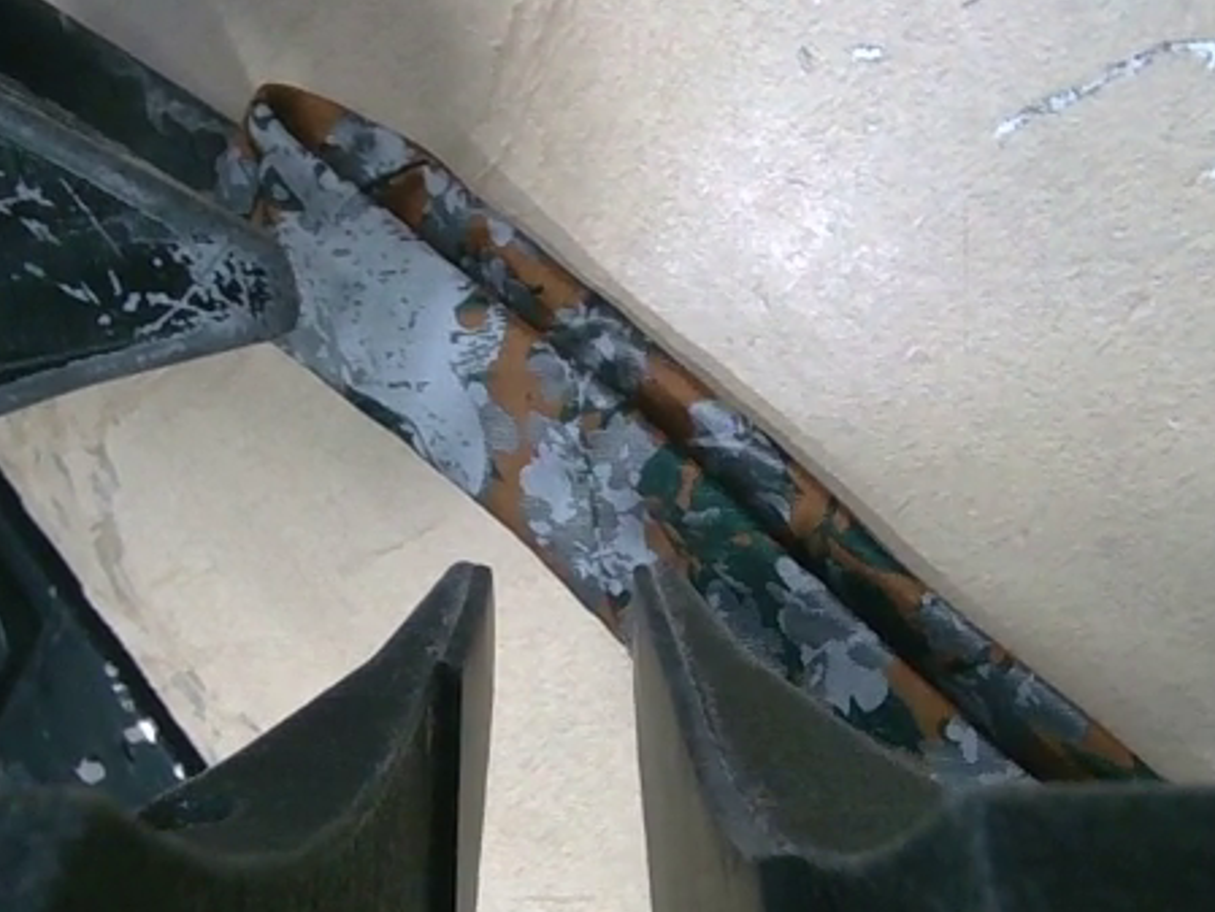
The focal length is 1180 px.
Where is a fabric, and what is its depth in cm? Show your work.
Pixel: (453, 334)
Edges: (574, 589), (733, 404)
Apparent span = sqrt((733 - 574)**2 + (589 - 404)**2) = 244 px
Actual span ~ 3.6 cm
Depth = focal length * actual span / apparent span = 1180 * 3.6 / 244 = 17.4 cm
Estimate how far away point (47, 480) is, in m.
0.283
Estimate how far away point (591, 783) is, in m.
0.205
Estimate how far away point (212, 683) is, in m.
0.265
